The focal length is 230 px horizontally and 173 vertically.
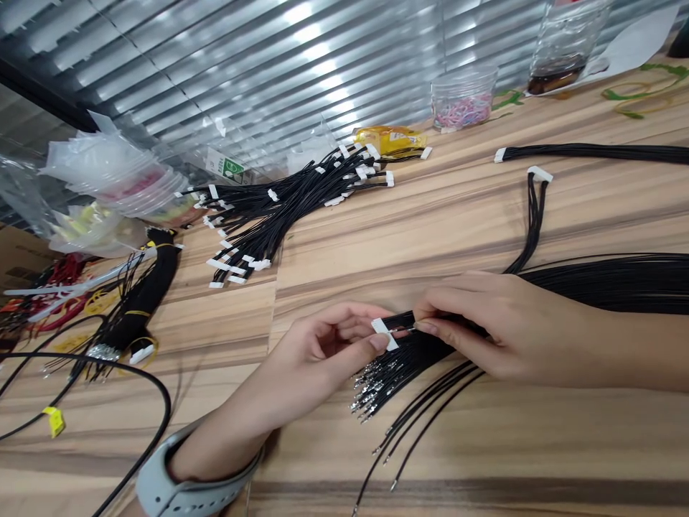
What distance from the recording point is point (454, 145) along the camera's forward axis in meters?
0.30

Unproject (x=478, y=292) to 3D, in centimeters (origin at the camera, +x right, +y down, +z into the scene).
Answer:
(7.7, 2.6, 12.1)

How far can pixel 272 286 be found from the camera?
27.6cm

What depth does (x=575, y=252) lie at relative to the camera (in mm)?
163

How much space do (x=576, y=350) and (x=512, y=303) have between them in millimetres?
38

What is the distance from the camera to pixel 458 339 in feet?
0.42

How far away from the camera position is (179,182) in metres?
0.42

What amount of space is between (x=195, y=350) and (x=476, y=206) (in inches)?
14.49

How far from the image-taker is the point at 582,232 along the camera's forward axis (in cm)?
16.9

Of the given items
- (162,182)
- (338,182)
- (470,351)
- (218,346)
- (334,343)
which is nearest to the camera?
(470,351)

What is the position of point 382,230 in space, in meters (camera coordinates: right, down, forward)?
(0.046, -0.042, 0.257)

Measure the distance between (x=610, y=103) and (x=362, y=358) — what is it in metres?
0.46

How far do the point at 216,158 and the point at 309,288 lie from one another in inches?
13.69

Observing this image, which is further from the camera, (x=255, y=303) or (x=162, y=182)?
(x=162, y=182)

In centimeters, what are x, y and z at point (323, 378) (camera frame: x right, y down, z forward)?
(-1.1, 9.0, 13.0)

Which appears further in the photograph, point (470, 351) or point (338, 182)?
point (338, 182)

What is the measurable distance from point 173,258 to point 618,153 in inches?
23.75

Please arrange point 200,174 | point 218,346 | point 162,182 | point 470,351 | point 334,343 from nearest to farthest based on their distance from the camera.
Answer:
point 470,351 → point 334,343 → point 218,346 → point 162,182 → point 200,174

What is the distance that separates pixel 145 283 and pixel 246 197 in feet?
0.77

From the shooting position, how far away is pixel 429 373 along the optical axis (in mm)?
156

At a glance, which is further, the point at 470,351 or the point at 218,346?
the point at 218,346

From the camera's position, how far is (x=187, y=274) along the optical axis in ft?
1.20

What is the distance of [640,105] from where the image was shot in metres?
0.22
